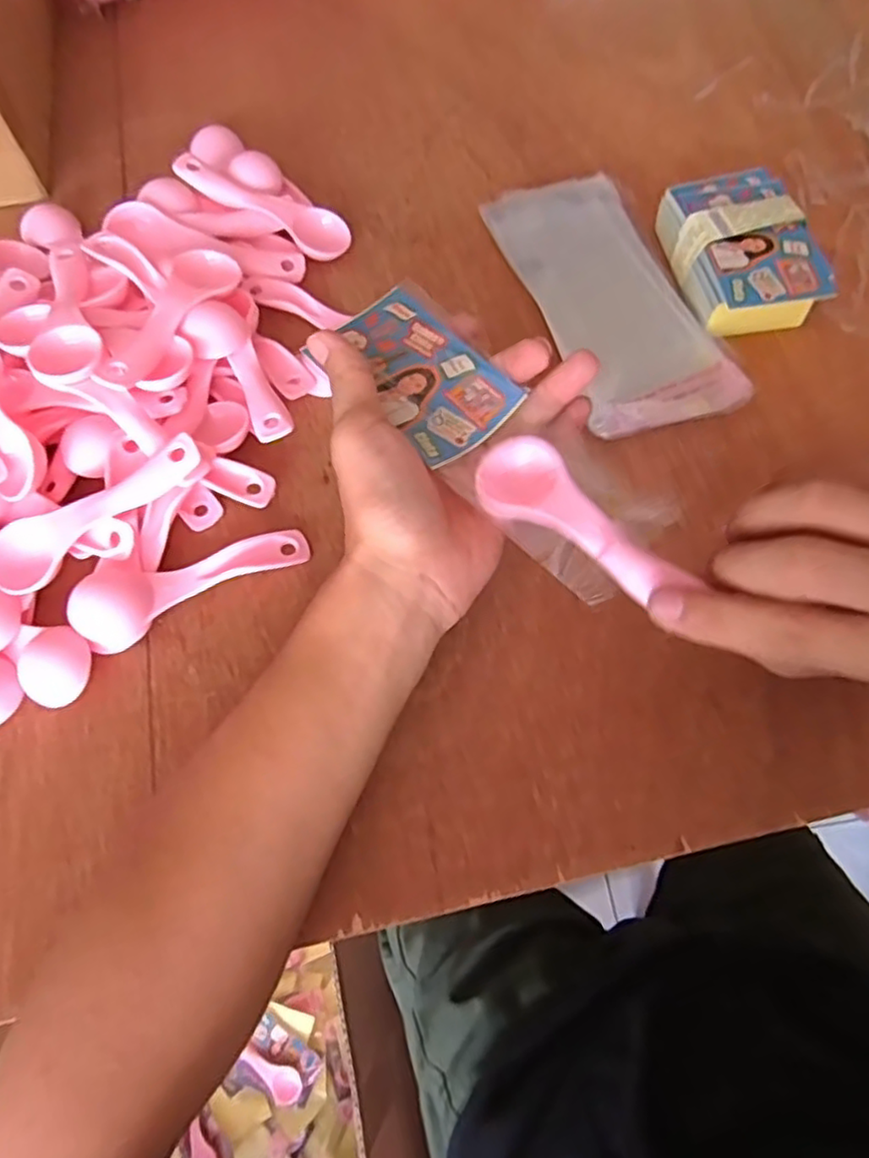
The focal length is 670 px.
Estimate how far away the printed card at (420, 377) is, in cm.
31.8
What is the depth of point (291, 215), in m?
0.418
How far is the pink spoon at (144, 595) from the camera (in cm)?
33.6
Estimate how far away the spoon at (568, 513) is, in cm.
27.3
